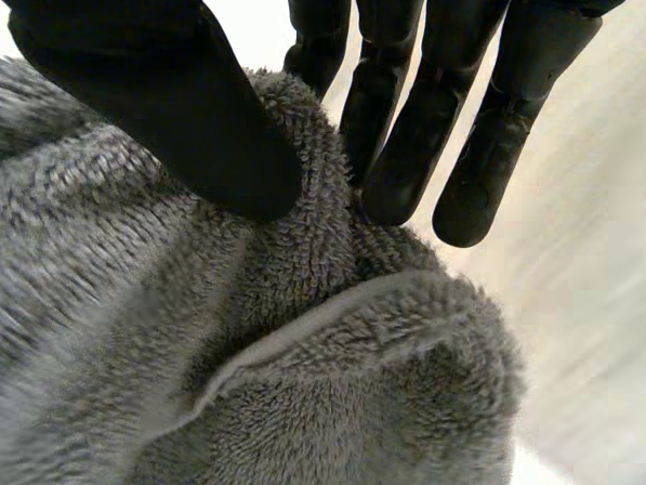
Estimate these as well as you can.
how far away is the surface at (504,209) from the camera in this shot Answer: 22.8 in
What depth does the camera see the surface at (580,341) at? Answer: 19.9 in
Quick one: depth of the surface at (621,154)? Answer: 19.6 in
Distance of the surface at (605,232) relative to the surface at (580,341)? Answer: 5.3 in
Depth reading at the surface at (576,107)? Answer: 21.0 in
